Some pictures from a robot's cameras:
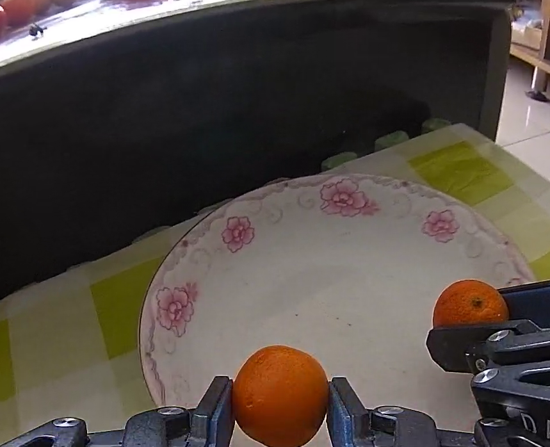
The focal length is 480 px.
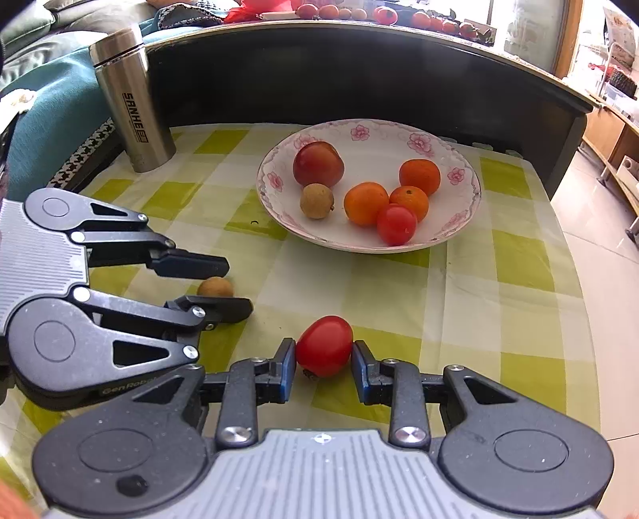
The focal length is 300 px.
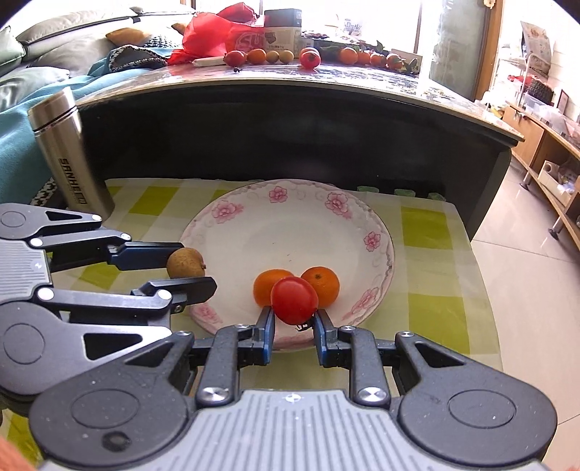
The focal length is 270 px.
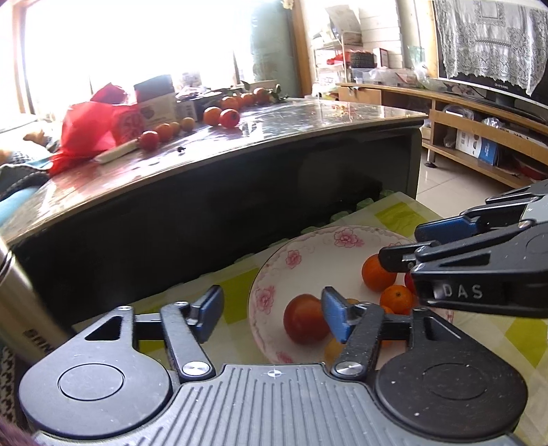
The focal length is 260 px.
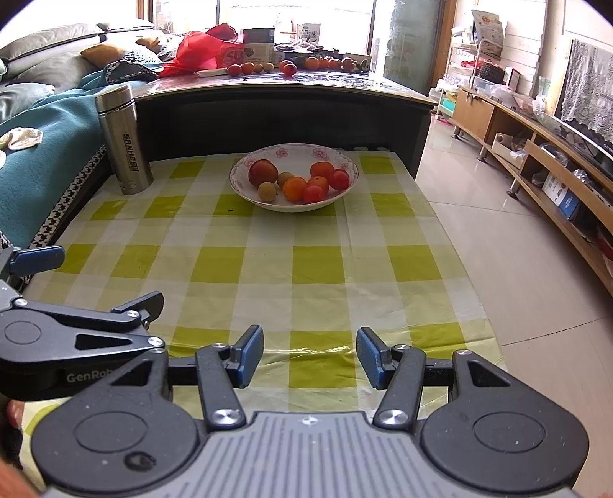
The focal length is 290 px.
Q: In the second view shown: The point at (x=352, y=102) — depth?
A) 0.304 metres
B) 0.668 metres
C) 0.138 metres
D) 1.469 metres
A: A
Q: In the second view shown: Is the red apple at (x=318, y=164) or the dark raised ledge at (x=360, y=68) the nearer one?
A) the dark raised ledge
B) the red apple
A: B
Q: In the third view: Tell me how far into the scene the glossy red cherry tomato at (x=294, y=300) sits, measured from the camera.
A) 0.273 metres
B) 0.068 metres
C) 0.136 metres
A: C
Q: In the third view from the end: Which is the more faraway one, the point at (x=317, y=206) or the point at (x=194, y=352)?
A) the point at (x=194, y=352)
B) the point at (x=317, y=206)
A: B
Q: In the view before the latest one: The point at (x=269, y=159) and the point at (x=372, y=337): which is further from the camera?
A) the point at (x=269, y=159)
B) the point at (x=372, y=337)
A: A
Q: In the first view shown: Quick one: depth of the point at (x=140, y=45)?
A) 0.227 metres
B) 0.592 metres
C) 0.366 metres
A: A
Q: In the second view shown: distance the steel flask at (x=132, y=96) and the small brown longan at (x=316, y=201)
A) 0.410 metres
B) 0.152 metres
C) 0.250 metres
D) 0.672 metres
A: C
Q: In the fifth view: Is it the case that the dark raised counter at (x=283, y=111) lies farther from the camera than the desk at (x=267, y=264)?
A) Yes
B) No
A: A
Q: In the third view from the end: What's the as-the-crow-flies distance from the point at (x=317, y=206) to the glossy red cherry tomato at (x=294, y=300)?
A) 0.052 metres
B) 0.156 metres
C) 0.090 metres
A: B
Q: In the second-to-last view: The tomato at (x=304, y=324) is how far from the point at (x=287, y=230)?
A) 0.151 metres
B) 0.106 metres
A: A
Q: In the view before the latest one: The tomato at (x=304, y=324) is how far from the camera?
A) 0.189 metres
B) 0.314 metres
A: A
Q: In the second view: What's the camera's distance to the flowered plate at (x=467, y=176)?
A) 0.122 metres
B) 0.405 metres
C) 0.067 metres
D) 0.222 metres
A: D
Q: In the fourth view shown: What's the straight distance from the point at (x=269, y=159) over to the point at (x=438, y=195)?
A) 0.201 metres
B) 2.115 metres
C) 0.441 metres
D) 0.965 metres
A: D
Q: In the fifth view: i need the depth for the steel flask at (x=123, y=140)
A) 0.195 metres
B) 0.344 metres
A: B
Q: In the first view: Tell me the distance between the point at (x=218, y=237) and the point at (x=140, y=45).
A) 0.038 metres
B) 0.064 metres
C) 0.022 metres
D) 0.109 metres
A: D
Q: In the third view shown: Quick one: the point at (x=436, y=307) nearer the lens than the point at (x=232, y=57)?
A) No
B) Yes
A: B
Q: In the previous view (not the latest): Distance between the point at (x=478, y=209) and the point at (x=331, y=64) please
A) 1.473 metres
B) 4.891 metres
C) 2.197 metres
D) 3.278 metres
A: C
